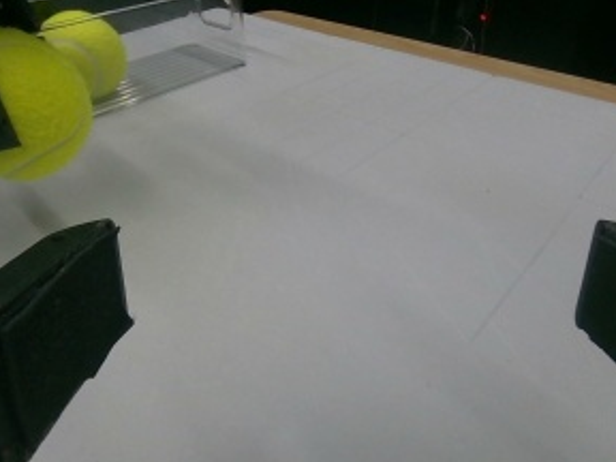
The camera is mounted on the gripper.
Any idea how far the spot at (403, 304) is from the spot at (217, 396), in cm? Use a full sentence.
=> The actual distance between the spot at (403, 304) and the spot at (217, 396) is close to 8.7 centimetres.
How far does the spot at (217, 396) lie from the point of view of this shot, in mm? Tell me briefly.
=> The depth of the spot at (217, 396) is 172 millimetres.
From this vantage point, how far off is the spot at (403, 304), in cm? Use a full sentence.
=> The z-distance from the camera to the spot at (403, 304) is 20.5 centimetres.
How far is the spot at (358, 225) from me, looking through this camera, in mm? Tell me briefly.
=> The spot at (358, 225) sits 248 millimetres from the camera.
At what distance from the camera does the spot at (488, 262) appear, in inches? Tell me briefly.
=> The spot at (488, 262) sits 8.8 inches from the camera.
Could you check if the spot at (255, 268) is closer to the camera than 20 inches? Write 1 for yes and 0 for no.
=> 1
